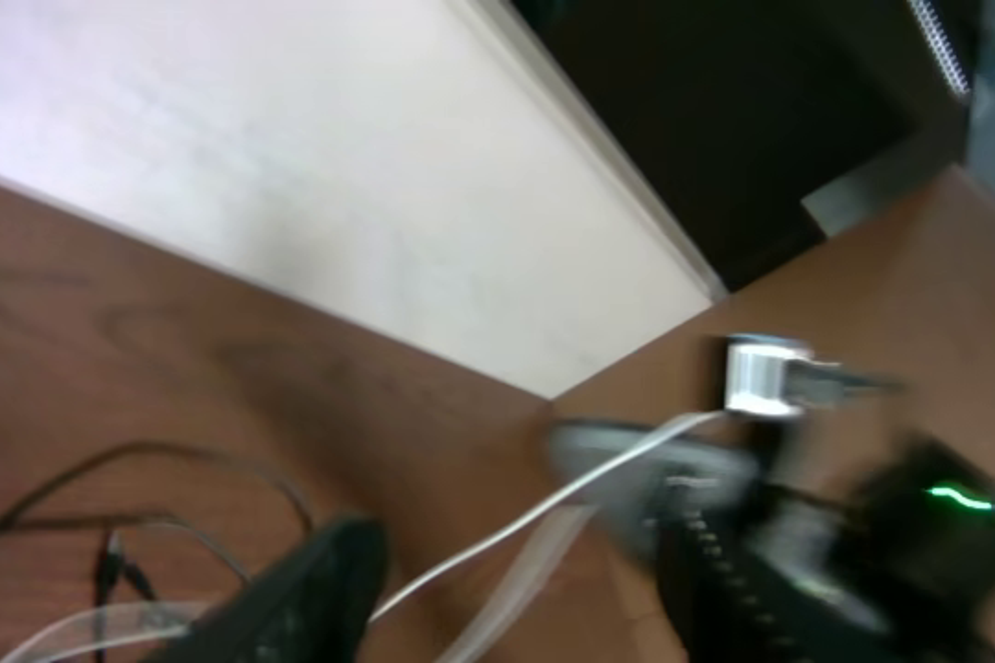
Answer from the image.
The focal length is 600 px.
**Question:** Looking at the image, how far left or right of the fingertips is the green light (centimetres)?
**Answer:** right: 19.0

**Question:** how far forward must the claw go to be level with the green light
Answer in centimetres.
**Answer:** 13.8

